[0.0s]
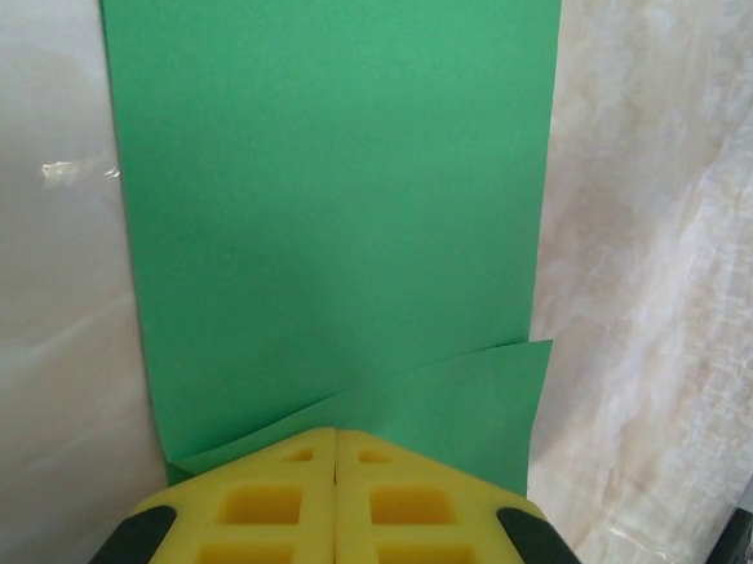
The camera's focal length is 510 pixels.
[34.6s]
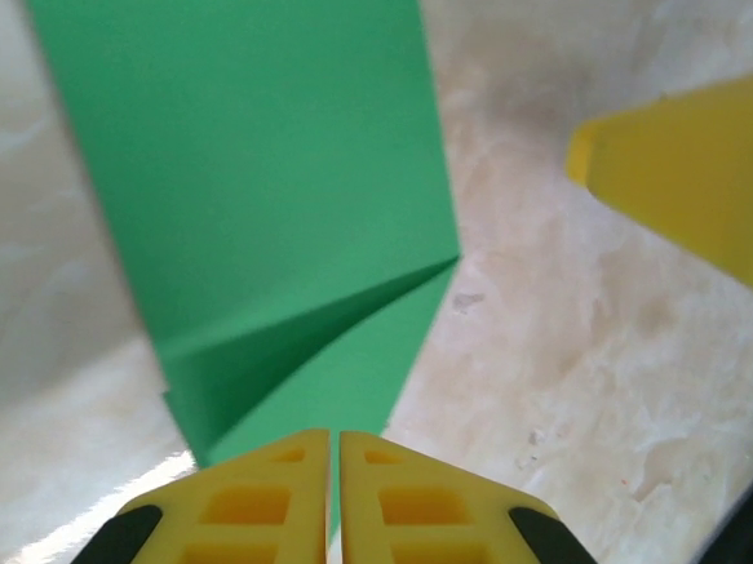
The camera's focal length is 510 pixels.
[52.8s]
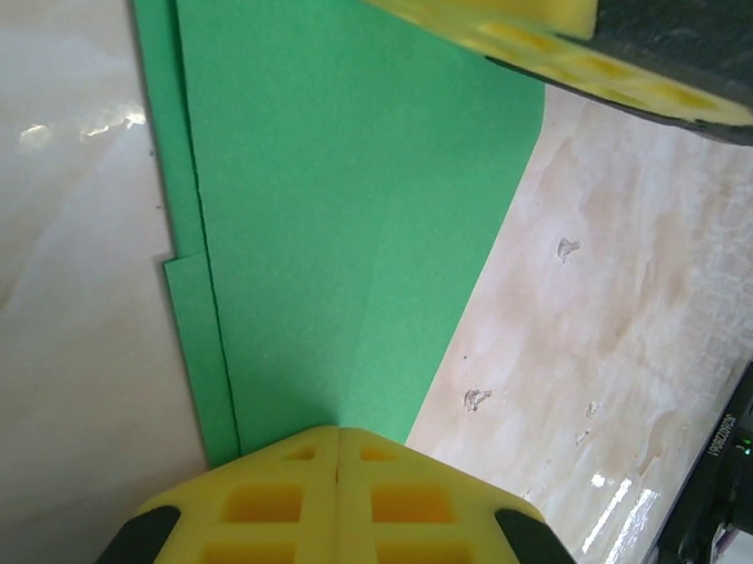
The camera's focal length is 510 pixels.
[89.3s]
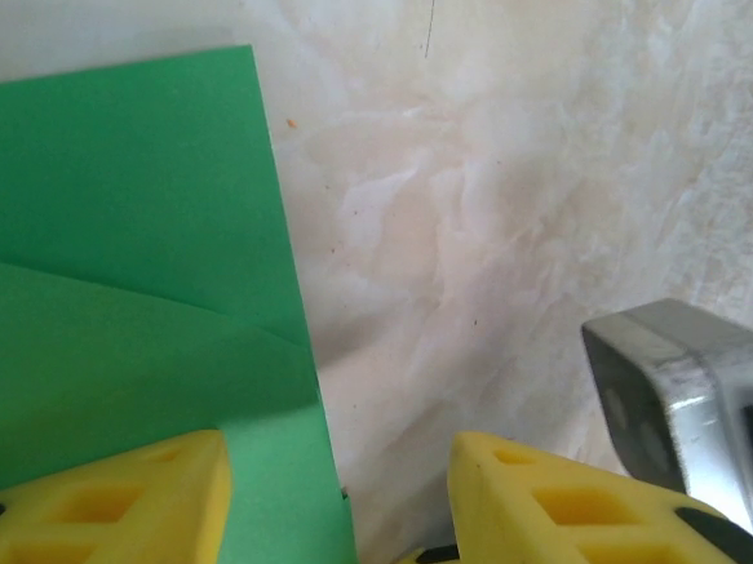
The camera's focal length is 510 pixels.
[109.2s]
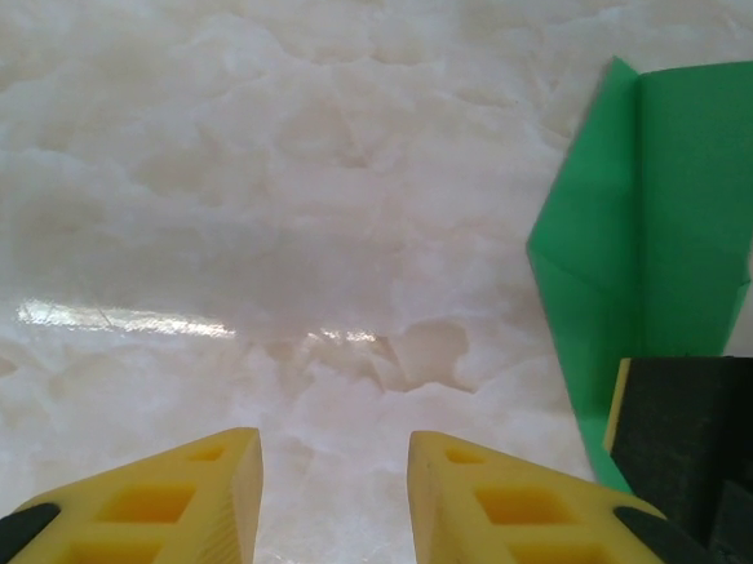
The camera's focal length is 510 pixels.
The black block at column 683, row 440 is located 3.6 in from the end effector's fingertips.
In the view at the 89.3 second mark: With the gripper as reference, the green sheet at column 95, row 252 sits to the left.
